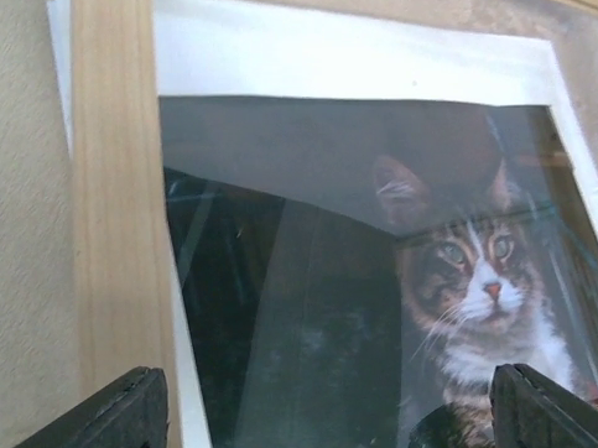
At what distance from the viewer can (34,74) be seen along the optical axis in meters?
0.17

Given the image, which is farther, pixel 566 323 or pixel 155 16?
pixel 566 323

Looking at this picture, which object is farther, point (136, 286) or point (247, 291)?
point (247, 291)

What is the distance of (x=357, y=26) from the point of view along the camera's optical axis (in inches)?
9.98

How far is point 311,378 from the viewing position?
181mm

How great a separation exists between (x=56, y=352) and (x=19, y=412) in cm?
1.9

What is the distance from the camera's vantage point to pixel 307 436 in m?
0.17

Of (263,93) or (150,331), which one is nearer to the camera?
(150,331)

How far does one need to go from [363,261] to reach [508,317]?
0.09 m

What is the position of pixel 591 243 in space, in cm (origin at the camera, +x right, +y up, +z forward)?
(17.6, -1.2, 28.1)

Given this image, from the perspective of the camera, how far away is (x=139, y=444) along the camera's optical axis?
73 millimetres

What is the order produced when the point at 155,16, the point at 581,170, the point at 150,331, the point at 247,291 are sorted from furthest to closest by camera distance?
the point at 581,170 → the point at 155,16 → the point at 247,291 → the point at 150,331

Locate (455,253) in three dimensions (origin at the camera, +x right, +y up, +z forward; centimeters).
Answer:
(7.6, -1.4, 23.1)

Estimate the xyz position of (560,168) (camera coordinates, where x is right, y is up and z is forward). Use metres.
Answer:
(0.163, 0.034, 0.292)

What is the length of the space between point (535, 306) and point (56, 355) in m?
0.22

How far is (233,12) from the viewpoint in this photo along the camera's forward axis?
0.22m

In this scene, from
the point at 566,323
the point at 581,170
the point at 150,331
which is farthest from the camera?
the point at 581,170

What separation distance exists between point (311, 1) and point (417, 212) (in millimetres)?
120

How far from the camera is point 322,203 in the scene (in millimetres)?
207

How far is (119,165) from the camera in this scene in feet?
0.53

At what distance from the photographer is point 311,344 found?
18.5 centimetres

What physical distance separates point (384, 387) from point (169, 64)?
0.514 feet

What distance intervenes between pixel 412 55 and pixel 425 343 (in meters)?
0.16
